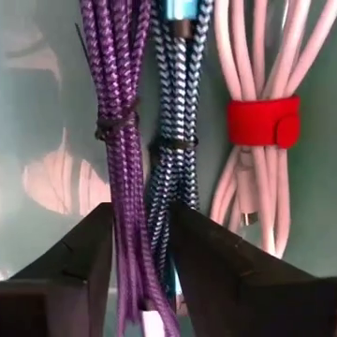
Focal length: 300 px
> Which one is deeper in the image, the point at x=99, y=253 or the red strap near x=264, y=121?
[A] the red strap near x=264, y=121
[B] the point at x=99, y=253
A
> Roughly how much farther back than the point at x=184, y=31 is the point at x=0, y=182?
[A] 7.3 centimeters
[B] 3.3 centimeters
B
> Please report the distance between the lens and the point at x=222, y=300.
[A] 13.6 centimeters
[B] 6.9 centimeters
B
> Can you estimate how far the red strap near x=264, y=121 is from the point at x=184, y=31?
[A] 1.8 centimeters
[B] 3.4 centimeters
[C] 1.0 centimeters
B
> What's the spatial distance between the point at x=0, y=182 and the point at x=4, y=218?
1.8 centimeters
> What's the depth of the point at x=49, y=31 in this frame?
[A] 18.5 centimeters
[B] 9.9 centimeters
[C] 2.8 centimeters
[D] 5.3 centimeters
B
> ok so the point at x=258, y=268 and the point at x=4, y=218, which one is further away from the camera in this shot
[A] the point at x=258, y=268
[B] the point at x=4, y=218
B
